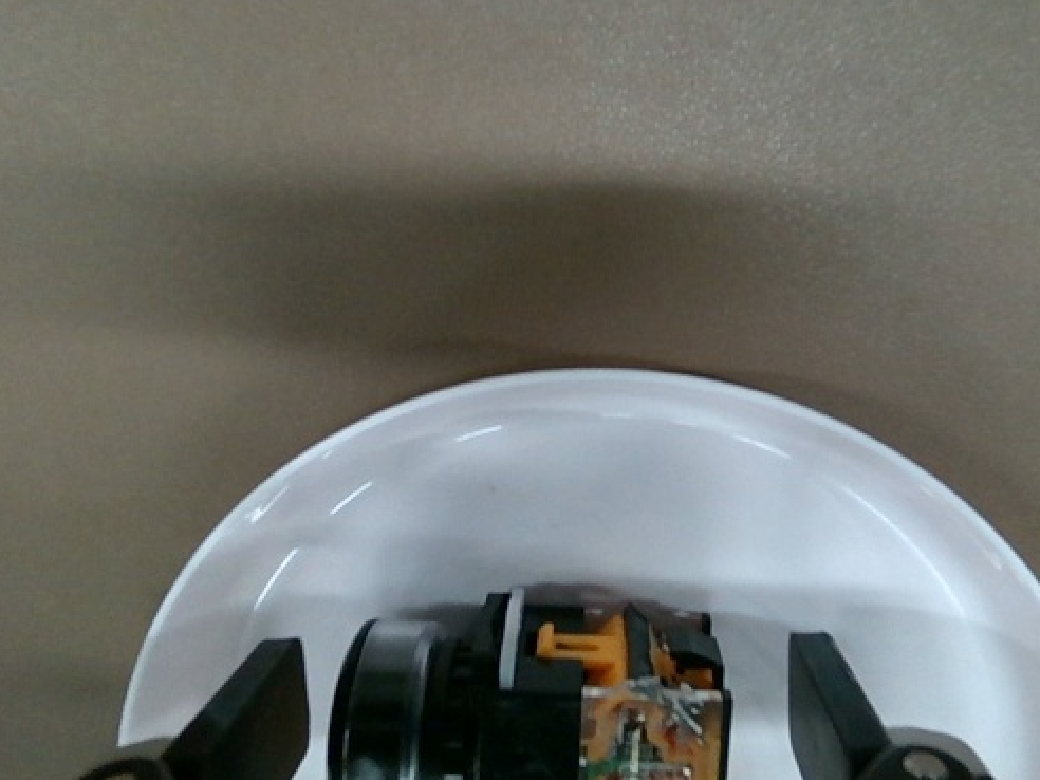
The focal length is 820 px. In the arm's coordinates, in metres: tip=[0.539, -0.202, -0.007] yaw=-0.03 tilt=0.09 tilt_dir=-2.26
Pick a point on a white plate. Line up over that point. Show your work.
White plate: at (677, 491)
Going straight down, the gripper lands at: (546, 649)
Offset right in the image ≈ 0.026 m
Offset up in the image ≈ 0.035 m
Image right, in the arm's axes = (cos(yaw), sin(yaw)) = (cos(-0.03), sin(-0.03)) = (1.000, -0.030)
Image up, in the arm's axes = (-sin(yaw), cos(yaw)) = (0.030, 1.000)
Move = offset right × image right + offset up × image up = 0.026 × (1.000, -0.030) + 0.035 × (0.030, 1.000) = (0.027, 0.034) m
Target = tip + move = (0.539, -0.202) + (0.027, 0.034) = (0.566, -0.168) m
Length of the move = √(0.027² + 0.034²) = 0.043 m
Lined up already (within 0.02 m)? 0.043 ≥ 0.02, so no
